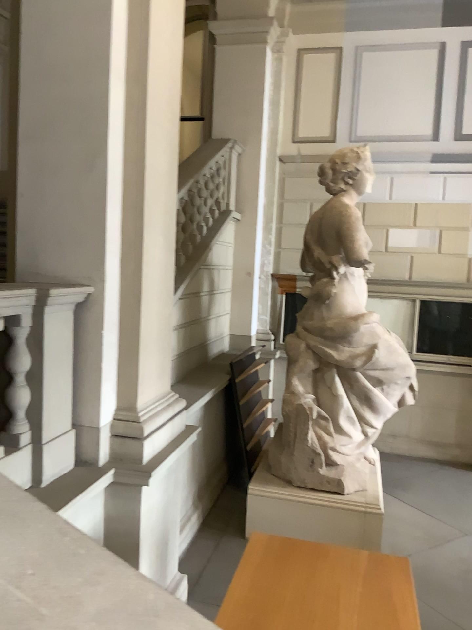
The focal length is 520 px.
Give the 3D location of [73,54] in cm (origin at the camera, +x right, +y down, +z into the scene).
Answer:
(-88, -139, 286)

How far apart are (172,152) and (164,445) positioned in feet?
6.02

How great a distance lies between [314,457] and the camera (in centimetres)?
473

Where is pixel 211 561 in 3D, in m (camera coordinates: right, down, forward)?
(-0.19, 2.08, 4.32)

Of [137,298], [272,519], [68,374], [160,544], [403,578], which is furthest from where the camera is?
[272,519]

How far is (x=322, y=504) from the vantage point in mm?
4559

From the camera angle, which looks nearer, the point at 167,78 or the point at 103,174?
the point at 103,174

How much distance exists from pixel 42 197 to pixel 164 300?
3.01ft

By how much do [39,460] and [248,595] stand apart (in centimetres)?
124

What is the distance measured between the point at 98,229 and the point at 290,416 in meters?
2.76

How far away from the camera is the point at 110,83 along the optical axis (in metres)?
2.87

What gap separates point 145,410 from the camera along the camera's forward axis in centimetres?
314

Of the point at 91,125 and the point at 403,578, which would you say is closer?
the point at 403,578

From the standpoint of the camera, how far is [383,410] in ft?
16.0

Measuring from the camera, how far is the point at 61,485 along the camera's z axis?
8.98 feet

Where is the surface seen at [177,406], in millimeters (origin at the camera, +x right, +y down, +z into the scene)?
(-432, 729, 3904)

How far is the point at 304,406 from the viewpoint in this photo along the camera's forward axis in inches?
189

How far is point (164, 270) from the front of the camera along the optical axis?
316 centimetres

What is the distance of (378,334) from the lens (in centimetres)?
484

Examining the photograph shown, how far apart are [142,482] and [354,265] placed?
2739 millimetres

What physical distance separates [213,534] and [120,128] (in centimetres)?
361

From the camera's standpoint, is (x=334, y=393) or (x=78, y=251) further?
(x=334, y=393)

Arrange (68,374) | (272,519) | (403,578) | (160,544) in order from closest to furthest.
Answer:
1. (403,578)
2. (68,374)
3. (160,544)
4. (272,519)
